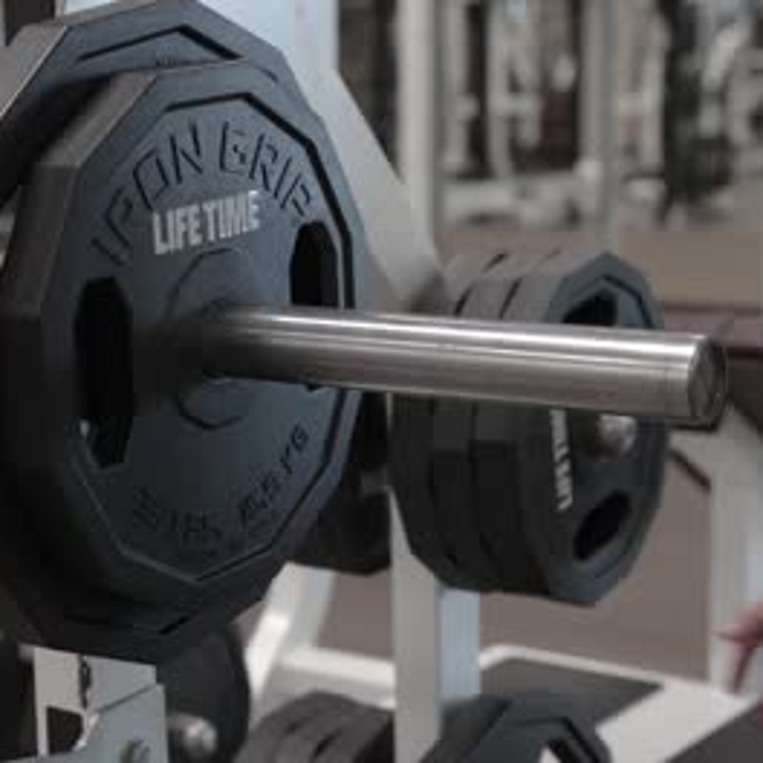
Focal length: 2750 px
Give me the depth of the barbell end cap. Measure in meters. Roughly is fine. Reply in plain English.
That's 1.6 m.
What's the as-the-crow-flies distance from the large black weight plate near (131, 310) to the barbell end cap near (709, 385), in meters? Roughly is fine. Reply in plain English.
It's about 0.4 m.
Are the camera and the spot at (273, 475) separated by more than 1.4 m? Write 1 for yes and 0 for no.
1
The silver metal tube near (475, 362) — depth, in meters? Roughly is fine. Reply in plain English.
It's roughly 1.7 m from the lens.
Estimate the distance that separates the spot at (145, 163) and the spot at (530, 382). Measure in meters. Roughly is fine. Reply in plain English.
Looks like 0.3 m.
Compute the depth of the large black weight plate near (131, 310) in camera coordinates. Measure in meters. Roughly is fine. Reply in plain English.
I'd estimate 1.7 m.
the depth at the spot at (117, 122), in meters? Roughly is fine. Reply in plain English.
1.7 m.
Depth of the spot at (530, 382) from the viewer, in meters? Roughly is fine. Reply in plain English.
1.7 m, roughly.
